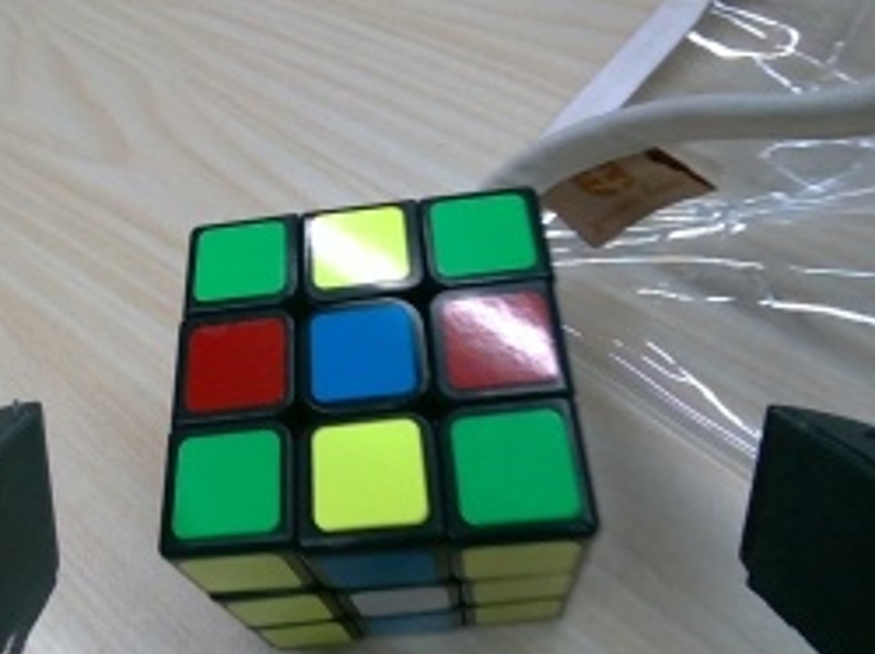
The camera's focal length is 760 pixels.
If every pixel's x were replaced by width minus x, which side would the small tag at 631,187 land on, left or right?
a) right
b) left
Answer: b
To widen the gap between the small tag at 631,187 and the scrambled puzzle cube at 376,396 by nudging only the scrambled puzzle cube at 376,396, which side of the scrambled puzzle cube at 376,396 do you touch, left or right, in the camera's view?
a) right
b) left
Answer: a
